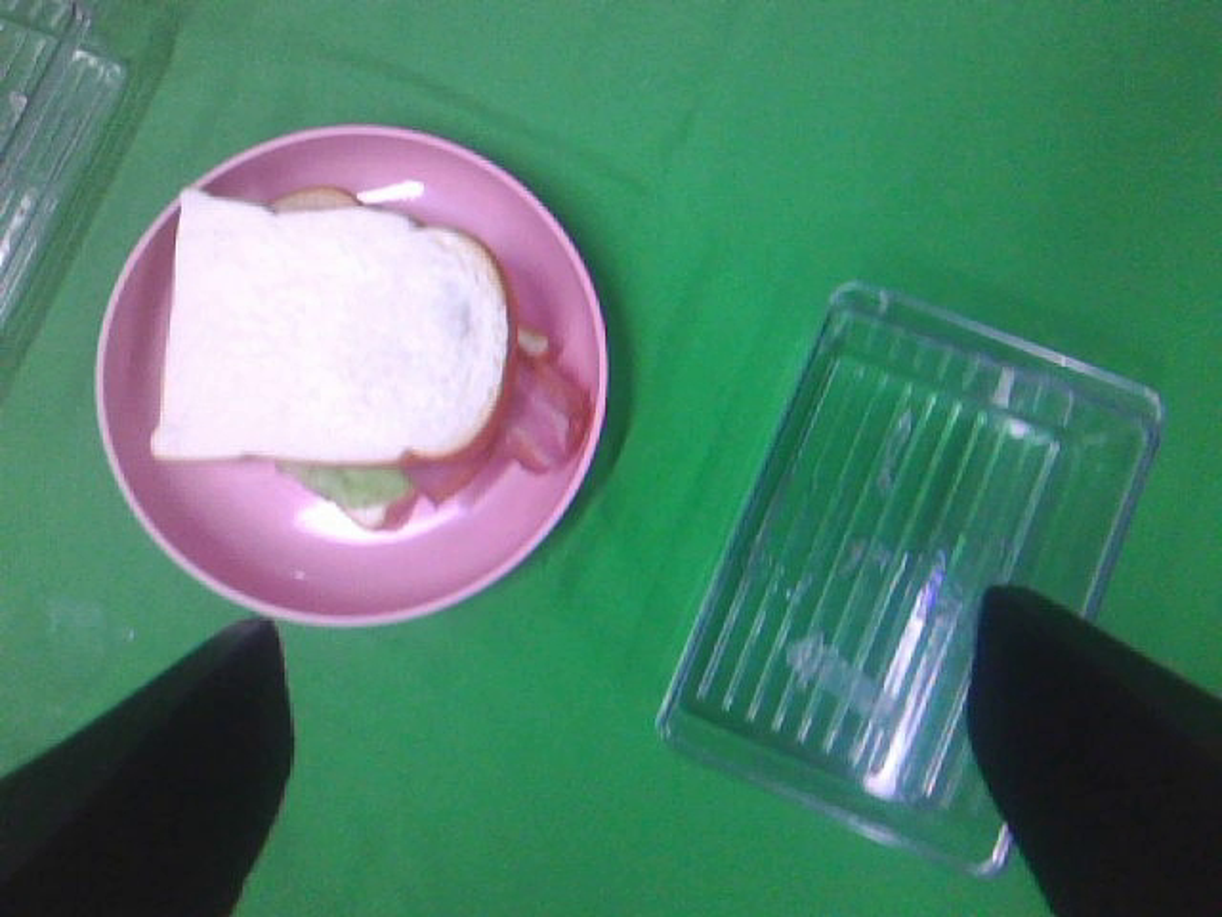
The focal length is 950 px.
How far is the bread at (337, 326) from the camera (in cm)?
37.3
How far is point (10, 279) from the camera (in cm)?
41.8
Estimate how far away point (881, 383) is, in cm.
41.4
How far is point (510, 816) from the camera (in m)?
0.398
